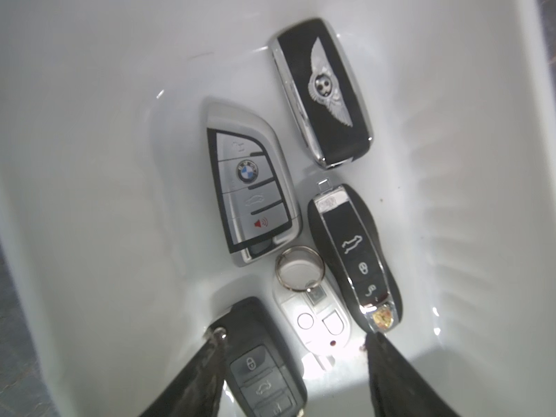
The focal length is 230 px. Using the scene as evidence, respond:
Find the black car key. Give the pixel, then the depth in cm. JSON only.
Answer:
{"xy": [263, 375], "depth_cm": 12.0}

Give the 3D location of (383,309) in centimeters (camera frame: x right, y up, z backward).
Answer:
(5.6, -5.0, -11.9)

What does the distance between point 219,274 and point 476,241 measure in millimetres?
133

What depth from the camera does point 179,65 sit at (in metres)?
0.12

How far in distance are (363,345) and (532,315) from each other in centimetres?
7.9

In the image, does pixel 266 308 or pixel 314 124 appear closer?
pixel 314 124

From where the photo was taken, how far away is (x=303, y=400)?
12.2cm

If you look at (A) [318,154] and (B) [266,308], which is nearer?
(A) [318,154]

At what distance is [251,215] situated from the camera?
0.391ft

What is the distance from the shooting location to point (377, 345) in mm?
80

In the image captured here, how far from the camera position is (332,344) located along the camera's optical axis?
0.13m

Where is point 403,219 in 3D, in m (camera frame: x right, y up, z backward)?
(0.073, -0.006, -0.129)

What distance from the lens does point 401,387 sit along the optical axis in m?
0.06

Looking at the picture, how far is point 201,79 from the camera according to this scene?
0.12 meters

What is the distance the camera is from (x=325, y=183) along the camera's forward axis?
12.6 centimetres

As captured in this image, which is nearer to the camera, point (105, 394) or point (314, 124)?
point (105, 394)

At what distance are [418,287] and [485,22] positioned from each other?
117mm
